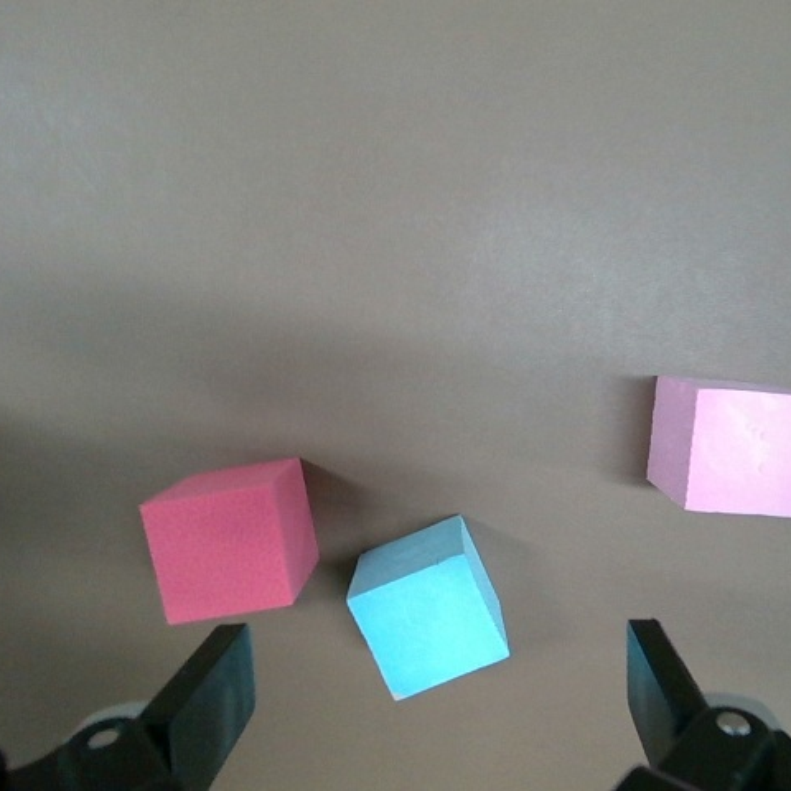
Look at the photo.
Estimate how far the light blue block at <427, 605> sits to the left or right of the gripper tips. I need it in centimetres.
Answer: Left by 1.4 centimetres
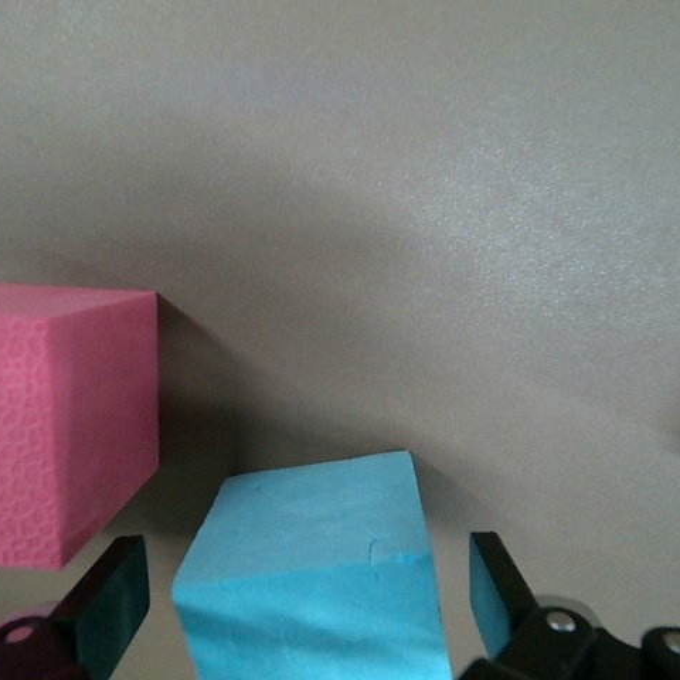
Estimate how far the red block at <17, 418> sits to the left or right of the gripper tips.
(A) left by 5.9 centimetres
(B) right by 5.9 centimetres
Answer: (A)
